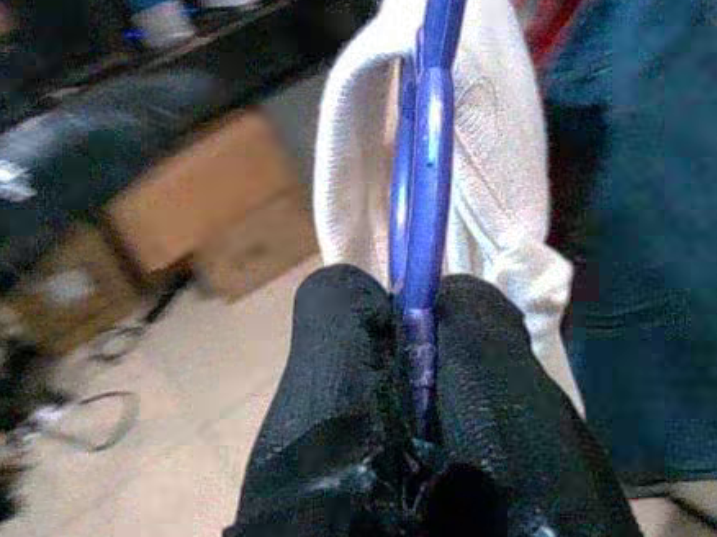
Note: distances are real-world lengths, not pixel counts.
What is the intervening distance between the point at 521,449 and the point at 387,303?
2.7 centimetres

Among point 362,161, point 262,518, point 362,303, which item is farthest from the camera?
point 362,161

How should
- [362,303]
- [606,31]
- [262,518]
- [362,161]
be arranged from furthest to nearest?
[606,31]
[362,161]
[362,303]
[262,518]

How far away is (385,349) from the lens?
0.246ft

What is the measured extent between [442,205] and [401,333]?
0.020m

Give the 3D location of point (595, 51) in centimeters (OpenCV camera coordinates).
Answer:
(14.5, -13.3, 39.9)

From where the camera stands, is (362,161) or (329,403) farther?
(362,161)

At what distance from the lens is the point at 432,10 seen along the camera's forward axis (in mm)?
86

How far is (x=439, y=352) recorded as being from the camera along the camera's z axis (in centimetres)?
7.6

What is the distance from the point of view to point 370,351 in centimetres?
7.4

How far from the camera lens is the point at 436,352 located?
0.078m

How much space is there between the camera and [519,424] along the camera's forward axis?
6.7cm

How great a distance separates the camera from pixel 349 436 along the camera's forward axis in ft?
0.208

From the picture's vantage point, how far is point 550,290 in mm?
144

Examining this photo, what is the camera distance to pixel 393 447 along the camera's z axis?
0.063 metres

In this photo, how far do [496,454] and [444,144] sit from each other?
42 millimetres

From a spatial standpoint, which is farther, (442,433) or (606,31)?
(606,31)

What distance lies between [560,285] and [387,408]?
3.60 inches

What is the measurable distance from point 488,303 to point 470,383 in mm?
18

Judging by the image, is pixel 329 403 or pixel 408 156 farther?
pixel 408 156

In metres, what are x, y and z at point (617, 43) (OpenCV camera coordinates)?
(0.154, -0.134, 0.385)

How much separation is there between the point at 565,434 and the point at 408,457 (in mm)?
18

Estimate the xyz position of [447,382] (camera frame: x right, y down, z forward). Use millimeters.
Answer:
(9, 12, 71)
